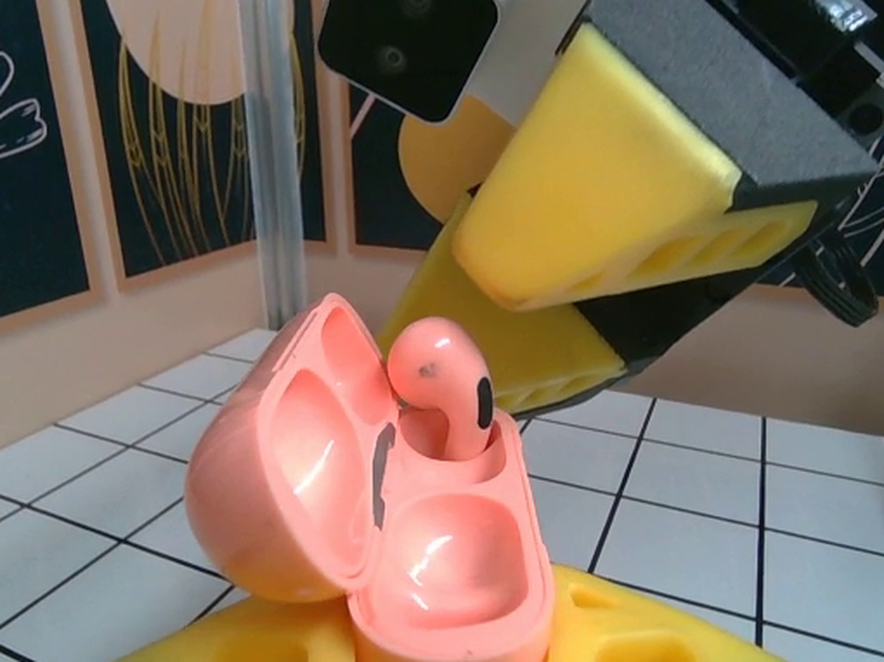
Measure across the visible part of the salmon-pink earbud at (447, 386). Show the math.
True span: about 2.1 cm
Edges: (405, 328), (487, 439)
Span in the image = sqrt((487 - 405)^2 + (439 - 328)^2) = 138 px
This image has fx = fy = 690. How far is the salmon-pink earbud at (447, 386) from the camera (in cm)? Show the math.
Distance = focal length * true span / span in the image = 690 * 2.1 / 138 = 10.5 cm
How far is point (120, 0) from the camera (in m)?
0.634
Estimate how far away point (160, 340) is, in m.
0.741
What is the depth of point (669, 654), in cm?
6.9
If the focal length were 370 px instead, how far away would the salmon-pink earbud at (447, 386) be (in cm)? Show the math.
Distance = focal length * true span / span in the image = 370 * 2.1 / 138 = 5.6 cm
